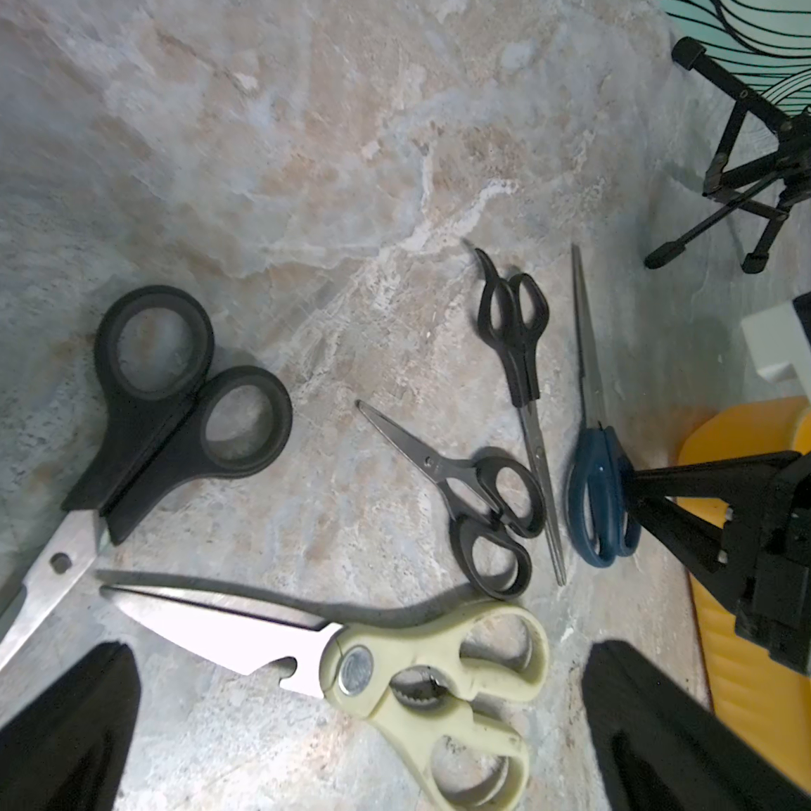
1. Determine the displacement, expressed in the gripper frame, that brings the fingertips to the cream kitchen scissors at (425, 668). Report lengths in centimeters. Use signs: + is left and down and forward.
[-2.6, 9.1, 6.3]
